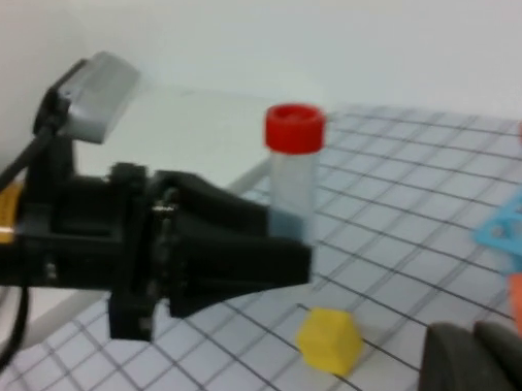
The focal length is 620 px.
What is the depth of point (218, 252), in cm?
31.5
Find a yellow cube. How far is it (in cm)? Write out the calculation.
Pixel: (329, 339)
Opposite edges: (301, 325), (360, 355)
Span in the image = √((360 - 301)² + (355 - 325)²) = 66 px
True span ≈ 5.1 cm
Depth = focal length × true span / span in the image = 620 × 5.1 / 66 = 47.9 cm
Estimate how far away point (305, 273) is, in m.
0.318
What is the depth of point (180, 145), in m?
1.004
